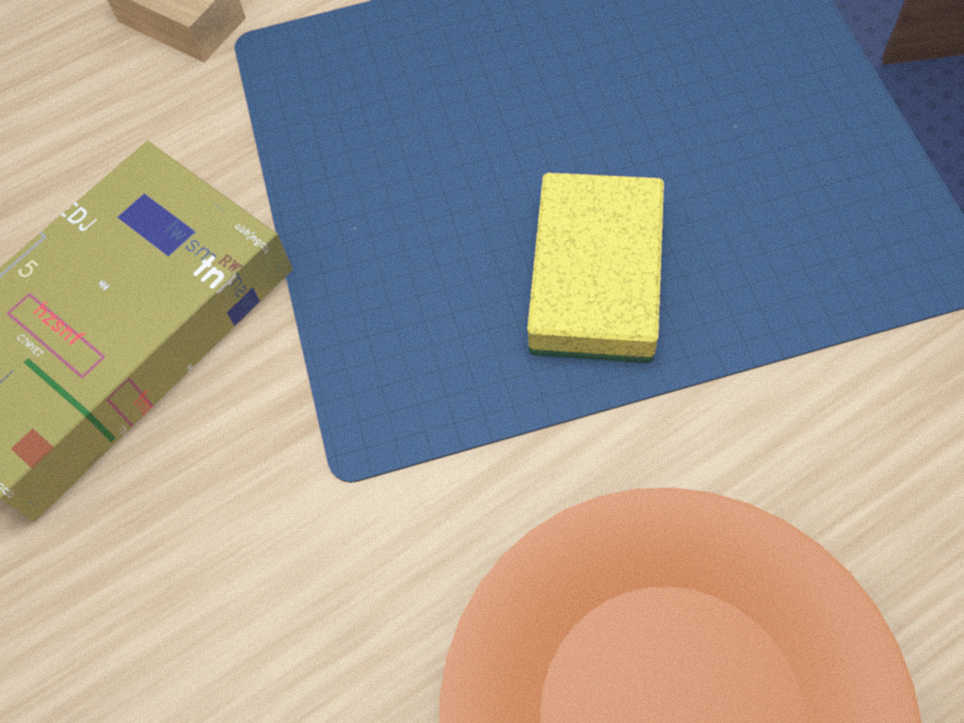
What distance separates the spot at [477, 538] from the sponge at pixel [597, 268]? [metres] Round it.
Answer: 0.14 meters.
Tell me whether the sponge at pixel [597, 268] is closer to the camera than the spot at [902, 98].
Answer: Yes.
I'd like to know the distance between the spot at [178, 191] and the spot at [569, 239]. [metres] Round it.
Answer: 0.20 meters.
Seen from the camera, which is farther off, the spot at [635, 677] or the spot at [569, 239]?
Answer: The spot at [569, 239].
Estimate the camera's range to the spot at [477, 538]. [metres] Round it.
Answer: 0.48 meters.
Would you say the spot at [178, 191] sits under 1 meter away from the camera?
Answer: Yes.
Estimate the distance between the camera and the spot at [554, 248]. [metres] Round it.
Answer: 0.51 meters.
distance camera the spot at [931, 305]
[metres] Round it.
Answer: 0.51 meters.
